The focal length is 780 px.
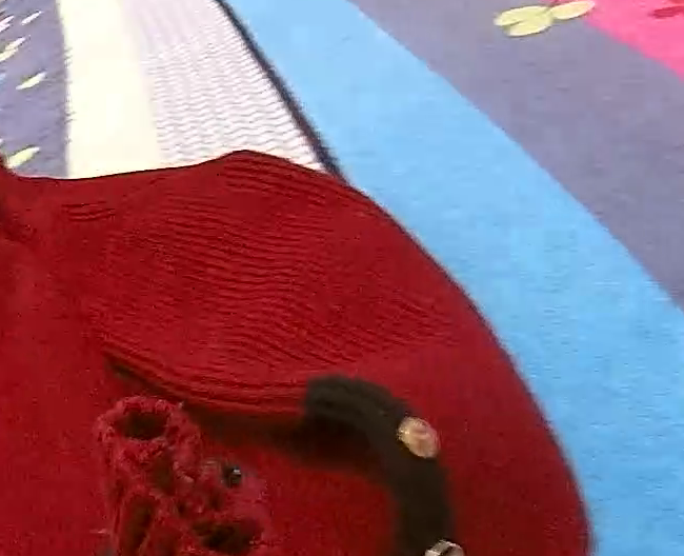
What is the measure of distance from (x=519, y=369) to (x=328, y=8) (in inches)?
19.94

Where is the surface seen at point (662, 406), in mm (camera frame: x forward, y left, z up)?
(305, -134, -48)

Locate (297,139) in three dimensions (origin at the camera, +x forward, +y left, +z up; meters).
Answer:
(0.569, 0.030, 0.101)

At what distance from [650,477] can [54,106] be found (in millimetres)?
765

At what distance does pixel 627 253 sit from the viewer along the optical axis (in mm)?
374

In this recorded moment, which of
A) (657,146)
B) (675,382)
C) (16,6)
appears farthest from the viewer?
(16,6)

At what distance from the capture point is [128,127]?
0.71 metres

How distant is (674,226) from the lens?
1.228 ft

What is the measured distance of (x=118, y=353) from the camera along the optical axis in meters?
0.41

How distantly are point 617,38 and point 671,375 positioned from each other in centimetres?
30.5

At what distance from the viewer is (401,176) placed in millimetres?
486

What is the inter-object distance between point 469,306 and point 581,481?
0.10 metres

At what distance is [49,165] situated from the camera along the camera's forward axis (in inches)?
28.53

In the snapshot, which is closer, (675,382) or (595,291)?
(675,382)

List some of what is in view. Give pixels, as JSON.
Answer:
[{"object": "garment", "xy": [190, 262]}]

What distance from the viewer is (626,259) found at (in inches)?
14.54

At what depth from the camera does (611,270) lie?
1.208ft

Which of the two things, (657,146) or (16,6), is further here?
(16,6)
